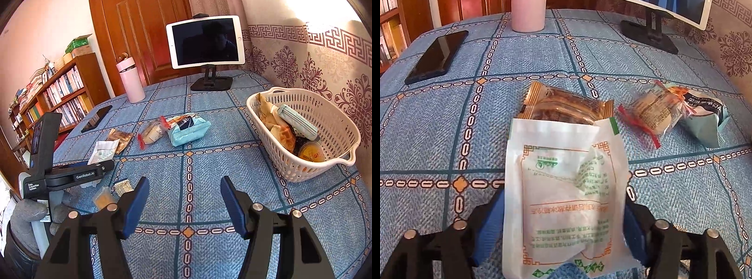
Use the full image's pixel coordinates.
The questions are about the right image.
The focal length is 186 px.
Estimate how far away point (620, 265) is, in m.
0.087
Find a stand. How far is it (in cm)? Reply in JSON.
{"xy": [649, 35], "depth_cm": 32.1}
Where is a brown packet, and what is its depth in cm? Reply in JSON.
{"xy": [568, 107], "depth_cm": 15.2}
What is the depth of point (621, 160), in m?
0.120
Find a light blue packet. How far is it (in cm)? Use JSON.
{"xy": [706, 121], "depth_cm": 14.3}
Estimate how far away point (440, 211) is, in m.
0.107
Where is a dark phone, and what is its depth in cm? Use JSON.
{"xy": [436, 56], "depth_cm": 22.8}
